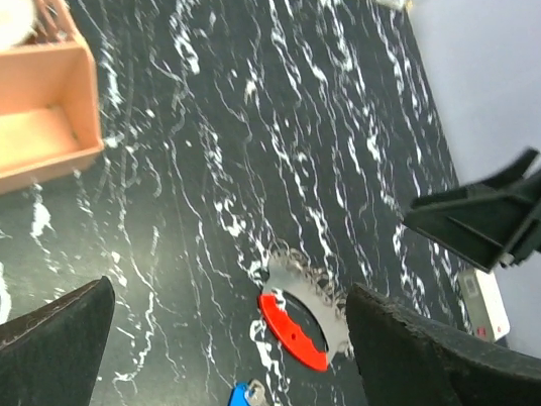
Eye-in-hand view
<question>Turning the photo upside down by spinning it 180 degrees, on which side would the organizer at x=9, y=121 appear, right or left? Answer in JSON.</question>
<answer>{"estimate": "right"}</answer>
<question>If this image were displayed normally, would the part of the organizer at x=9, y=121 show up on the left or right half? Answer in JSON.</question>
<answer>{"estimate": "left"}</answer>
